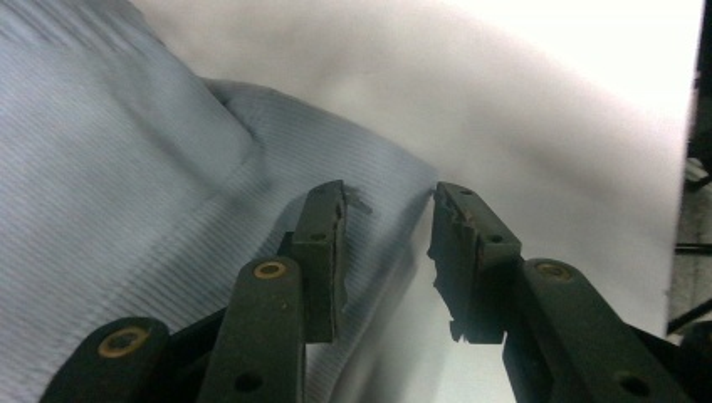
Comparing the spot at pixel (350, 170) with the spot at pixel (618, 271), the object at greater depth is the spot at pixel (618, 271).
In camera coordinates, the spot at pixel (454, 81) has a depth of 15.6 cm.
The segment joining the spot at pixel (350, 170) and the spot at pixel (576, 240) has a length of 9.3 cm.
